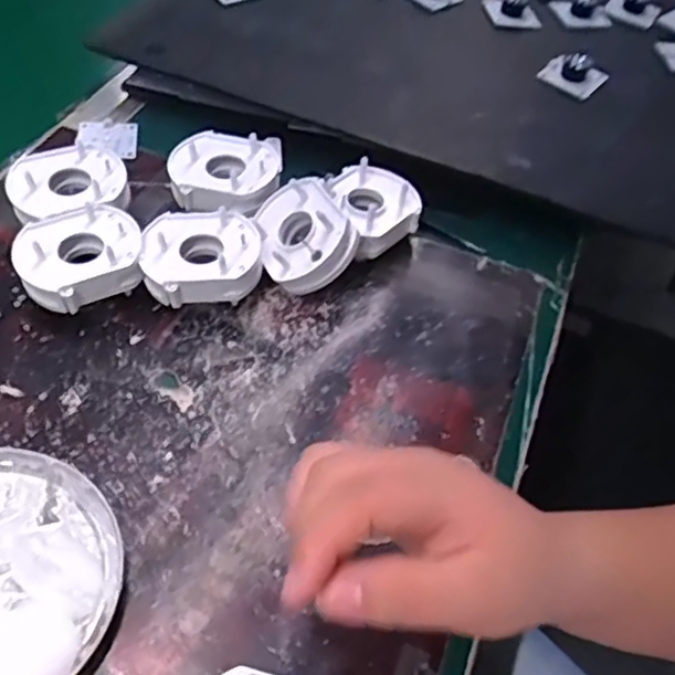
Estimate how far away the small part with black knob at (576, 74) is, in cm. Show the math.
Edges: (550, 60), (589, 98)
Real size ≈ 4.3 cm
Size in pixels = √((589 - 550)² + (98 - 60)²) = 54 px
Focal length ≈ 690 px
Depth = focal length · real size / size in pixels = 690 · 4.3 / 54 = 54.9 cm
